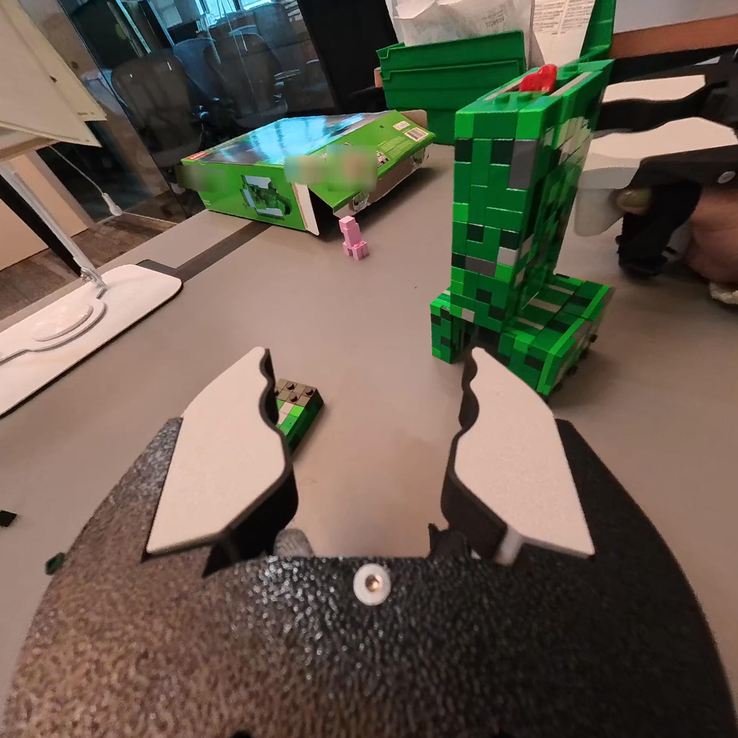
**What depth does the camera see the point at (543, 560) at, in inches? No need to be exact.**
2in

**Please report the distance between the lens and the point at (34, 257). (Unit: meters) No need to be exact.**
2.63m

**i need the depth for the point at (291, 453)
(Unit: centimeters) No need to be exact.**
20cm

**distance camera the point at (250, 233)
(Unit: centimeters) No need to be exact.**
44cm

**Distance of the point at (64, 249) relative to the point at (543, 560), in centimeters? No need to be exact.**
166cm

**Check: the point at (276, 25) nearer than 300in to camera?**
Yes

